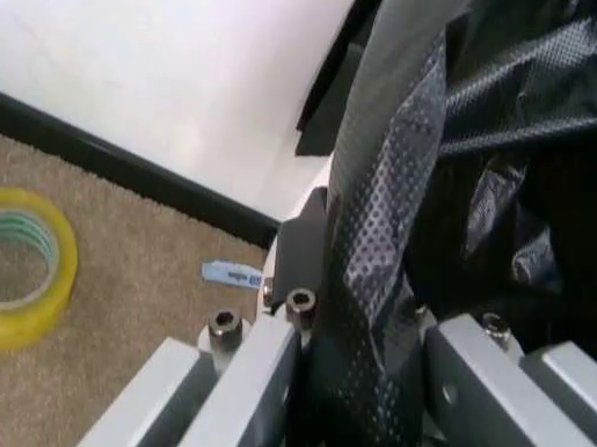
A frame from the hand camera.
The distance from the spot at 510,430 to the tape roll @ 4,265 is 469 mm.
From the lens, the tape roll @ 4,265 is about 387 mm away.
Of the spot at 240,439 and the spot at 87,58, the one farther from the camera is the spot at 87,58.
From the lens, the spot at 1,255 is about 389 mm away.
